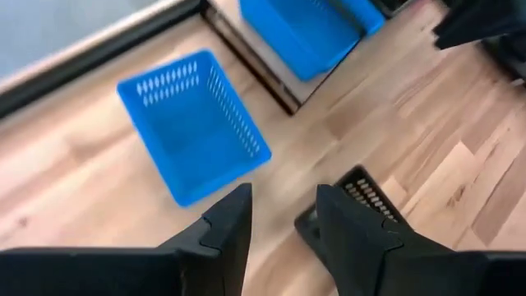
Laying a cloth over one half of the frame, right or left, which half leaves the part of the black basket at pixel 357,183 covered? -> Right
If we cropped this photo down to only its right half, would the part of the black basket at pixel 357,183 still be in it? -> Yes
